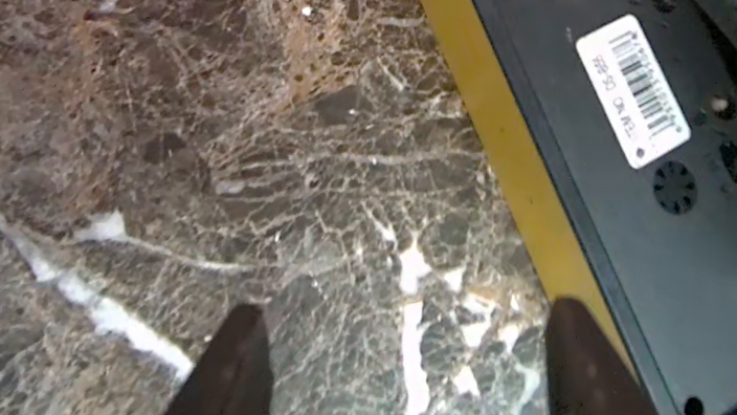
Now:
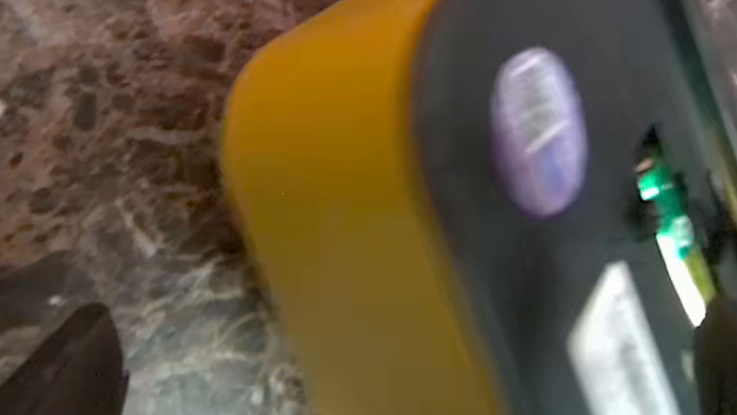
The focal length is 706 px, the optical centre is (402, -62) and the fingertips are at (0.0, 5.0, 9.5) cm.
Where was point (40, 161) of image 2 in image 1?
[333, 37]
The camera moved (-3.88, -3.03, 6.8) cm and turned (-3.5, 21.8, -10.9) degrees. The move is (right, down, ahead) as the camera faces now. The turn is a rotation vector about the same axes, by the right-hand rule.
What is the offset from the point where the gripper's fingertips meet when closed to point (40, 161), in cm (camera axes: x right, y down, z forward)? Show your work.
Same point in image 1: (333, 37)
Lens distortion: small
Without the rotation = (333, 37) rotated by (3.5, -21.8, 10.9) degrees = (23, -42)
Parallax in y = -42 - 161 = -203 px
Pixels from centre = -42 - (-62) = 20 px
Depth = (focal length * move down - pixels from centre * move ahead) / parallax = (706 * (-3.03) - 20 * 6.8) / (-203) = (-2139.18 - 136) / (-203) = -2275.18 / (-203) = 11.2 cm
Right of the camera: about -5.7 cm
Down from the camera: about 3.3 cm
Offset = (right, down, depth) - fingertips = (-5.7, 3.3, 11.2) - (0.0, 5.0, 9.5) = (-5.7, -1.7, 1.7) cm
Between the fingers? no
